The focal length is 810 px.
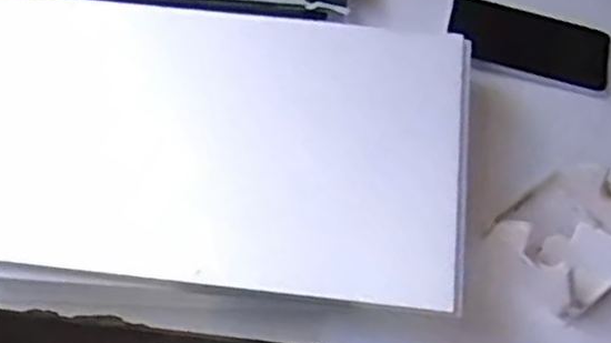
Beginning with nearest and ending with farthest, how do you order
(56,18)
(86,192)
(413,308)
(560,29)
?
(413,308) < (86,192) < (56,18) < (560,29)

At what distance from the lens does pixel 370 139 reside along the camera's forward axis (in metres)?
0.684

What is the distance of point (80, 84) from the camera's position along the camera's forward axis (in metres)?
0.701

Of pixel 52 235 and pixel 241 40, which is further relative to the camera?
pixel 241 40

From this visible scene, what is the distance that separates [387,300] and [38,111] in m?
0.338

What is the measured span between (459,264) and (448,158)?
4.05 inches

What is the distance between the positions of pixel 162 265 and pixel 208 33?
0.224 metres

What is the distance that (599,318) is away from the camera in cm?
67.7

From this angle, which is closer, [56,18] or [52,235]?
[52,235]

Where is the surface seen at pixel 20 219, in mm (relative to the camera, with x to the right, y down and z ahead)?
(-224, 37, 631)

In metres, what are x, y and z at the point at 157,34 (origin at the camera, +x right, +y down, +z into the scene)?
(-0.131, -0.121, 0.714)

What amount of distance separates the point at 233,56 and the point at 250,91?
3.6 cm

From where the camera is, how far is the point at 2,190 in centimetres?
64.6

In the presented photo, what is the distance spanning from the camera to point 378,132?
2.249 feet

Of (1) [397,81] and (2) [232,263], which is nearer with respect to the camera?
(2) [232,263]

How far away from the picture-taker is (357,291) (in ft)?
1.959

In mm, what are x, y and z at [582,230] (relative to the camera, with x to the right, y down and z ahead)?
(245, 52, 713)

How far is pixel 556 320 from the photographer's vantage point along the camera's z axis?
2.200 feet

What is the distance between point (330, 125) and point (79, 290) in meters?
0.246

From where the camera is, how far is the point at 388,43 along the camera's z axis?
69.8cm

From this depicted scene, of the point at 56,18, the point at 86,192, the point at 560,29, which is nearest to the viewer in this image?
the point at 86,192

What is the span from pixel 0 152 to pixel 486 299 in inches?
16.34

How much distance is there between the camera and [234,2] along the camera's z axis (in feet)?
2.672
